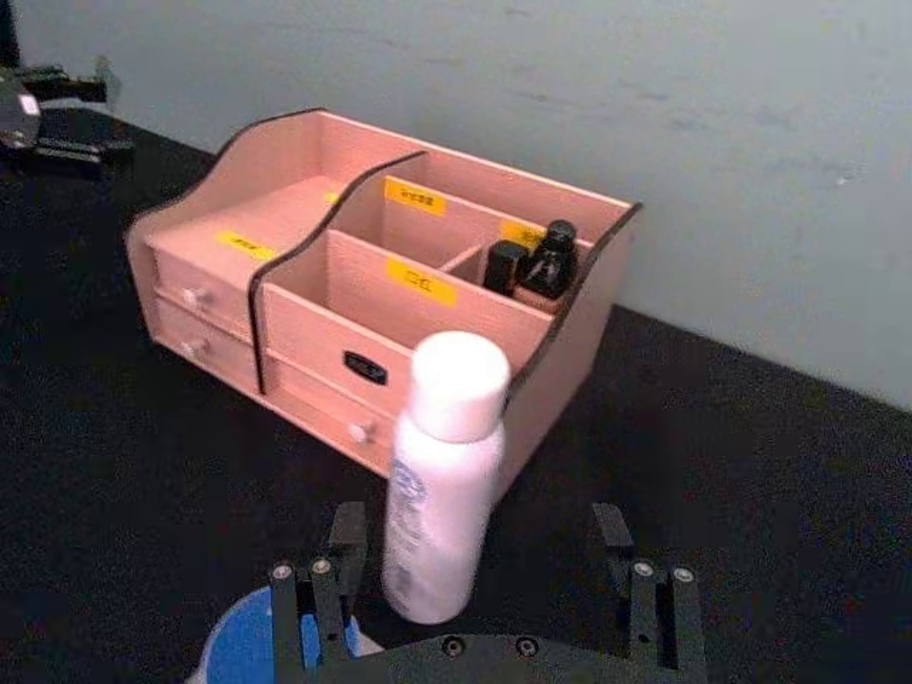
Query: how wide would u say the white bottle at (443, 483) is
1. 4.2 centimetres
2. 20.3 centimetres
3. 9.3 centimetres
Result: 1
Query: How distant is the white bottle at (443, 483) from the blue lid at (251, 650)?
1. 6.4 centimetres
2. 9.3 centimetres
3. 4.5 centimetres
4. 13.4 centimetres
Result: 2
